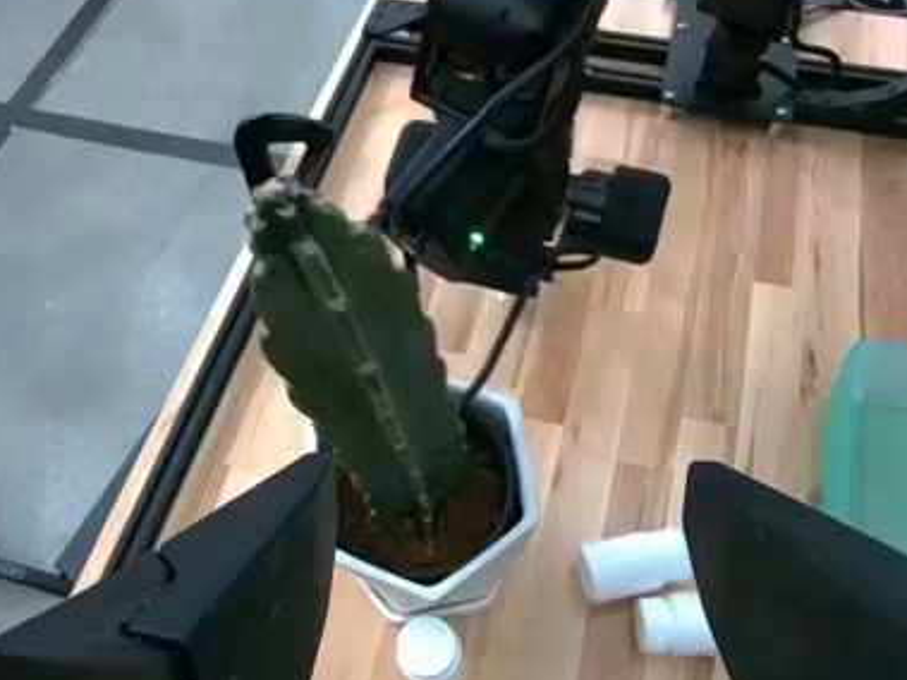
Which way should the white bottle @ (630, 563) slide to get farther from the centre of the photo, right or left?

right

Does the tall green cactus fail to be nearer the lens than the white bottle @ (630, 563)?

no

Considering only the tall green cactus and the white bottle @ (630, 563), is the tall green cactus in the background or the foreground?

the foreground

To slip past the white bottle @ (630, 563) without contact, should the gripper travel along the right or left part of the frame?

left

